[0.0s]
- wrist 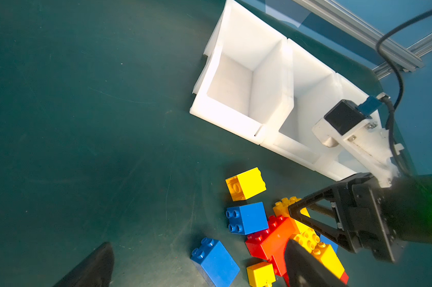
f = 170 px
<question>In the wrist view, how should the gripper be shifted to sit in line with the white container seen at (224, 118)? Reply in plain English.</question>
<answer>Depth aside, aligning with the white container seen at (224, 118) needs a move of 3.6 cm to the right and 0.0 cm up.</answer>
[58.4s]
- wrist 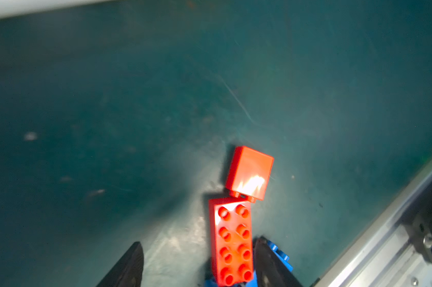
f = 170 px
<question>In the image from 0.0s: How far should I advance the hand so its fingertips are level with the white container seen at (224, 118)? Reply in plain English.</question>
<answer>The gripper's remaining advance to be level with the white container seen at (224, 118) is 17.3 cm.</answer>
